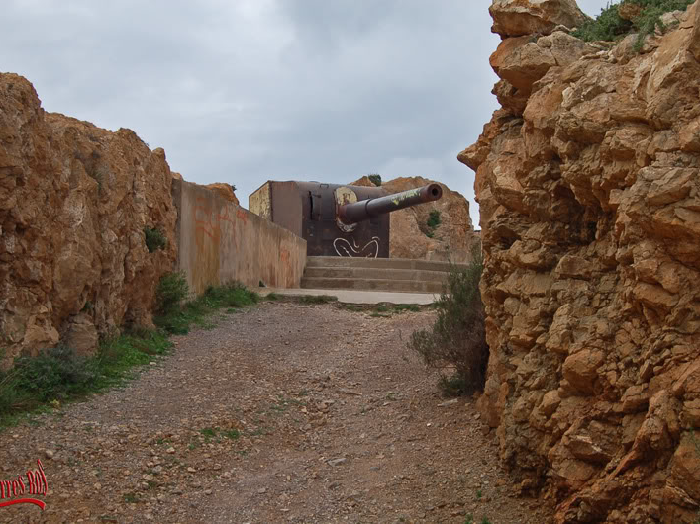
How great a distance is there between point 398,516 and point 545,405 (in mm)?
1047

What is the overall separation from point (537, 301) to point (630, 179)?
1.06 metres

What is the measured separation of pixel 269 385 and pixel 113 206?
2.34 metres

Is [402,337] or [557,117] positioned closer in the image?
[557,117]

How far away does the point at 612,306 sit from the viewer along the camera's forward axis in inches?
130

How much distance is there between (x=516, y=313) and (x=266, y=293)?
852 centimetres

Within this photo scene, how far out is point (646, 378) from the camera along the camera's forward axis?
2945mm

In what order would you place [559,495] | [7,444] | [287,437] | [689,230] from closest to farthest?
[689,230], [559,495], [7,444], [287,437]

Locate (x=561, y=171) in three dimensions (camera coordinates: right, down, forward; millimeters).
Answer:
(1060, -453, 3724)

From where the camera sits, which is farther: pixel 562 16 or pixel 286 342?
pixel 286 342

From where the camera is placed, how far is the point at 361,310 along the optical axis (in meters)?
11.5

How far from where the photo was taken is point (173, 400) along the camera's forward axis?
19.5 feet

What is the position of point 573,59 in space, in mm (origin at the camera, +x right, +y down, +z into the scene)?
(1236, -1118, 4111)

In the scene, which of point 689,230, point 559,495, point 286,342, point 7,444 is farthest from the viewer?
point 286,342

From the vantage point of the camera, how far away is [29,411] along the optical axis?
5.04m

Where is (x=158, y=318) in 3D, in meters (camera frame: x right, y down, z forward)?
(-2.21, 0.66, 8.58)

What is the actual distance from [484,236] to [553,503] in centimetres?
182

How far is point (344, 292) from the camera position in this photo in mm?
13898

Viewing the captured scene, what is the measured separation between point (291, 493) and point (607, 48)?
3097mm

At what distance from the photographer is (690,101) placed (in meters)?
2.91

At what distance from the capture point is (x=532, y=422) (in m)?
3.83

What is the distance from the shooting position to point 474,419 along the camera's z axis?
5.32 metres

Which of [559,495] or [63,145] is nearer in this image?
[559,495]
